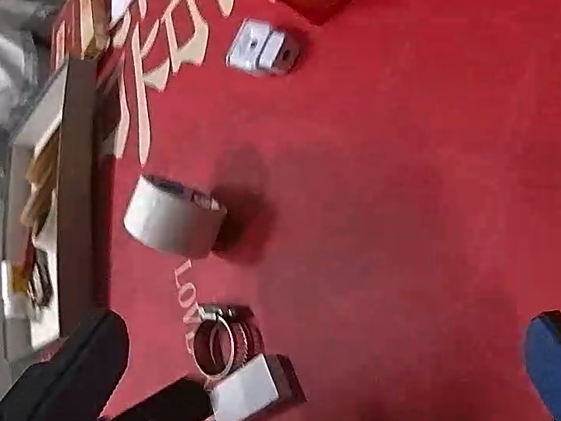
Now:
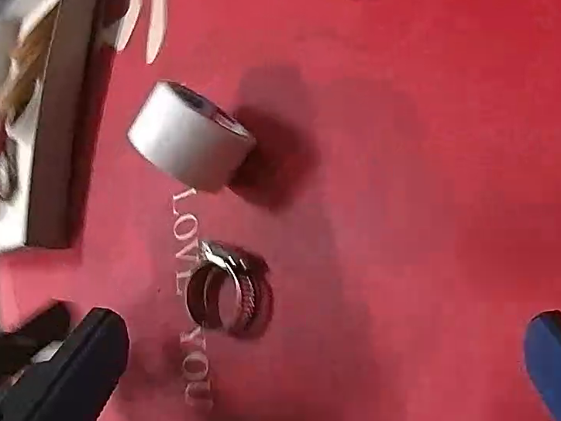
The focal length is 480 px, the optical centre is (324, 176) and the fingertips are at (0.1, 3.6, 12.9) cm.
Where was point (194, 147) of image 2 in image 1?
[180, 225]
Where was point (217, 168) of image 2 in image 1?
[201, 240]
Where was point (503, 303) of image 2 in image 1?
[449, 304]
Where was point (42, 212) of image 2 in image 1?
[71, 305]
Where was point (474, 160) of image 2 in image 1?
[400, 187]
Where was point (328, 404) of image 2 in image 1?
[319, 419]
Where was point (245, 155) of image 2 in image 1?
[221, 224]
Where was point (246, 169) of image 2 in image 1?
[223, 236]
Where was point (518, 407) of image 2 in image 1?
[476, 390]
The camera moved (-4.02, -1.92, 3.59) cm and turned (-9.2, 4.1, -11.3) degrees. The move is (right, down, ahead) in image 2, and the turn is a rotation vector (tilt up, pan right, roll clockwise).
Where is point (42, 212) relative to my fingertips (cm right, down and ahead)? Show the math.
Same point in image 1: (71, 305)
Lens distortion: too large to triangulate
Depth ≈ 30.0 cm
Right of the camera ≈ -20.2 cm
Down from the camera ≈ 2.6 cm
From the fingertips = (right, down, depth) − fingertips = (-20.2, 2.6, 30.0) − (0.1, 3.6, 12.9) = (-20.3, -1.0, 17.1) cm
Is that point where the fingertips would close? no
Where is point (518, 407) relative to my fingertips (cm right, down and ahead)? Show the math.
Same point in image 1: (476, 390)
Lens distortion: too large to triangulate
Depth ≈ 14.8 cm
Right of the camera ≈ 7.0 cm
Down from the camera ≈ 8.3 cm
From the fingertips = (right, down, depth) − fingertips = (7.0, 8.3, 14.8) − (0.1, 3.6, 12.9) = (6.9, 4.7, 1.9) cm
Is that point where the fingertips would close? no
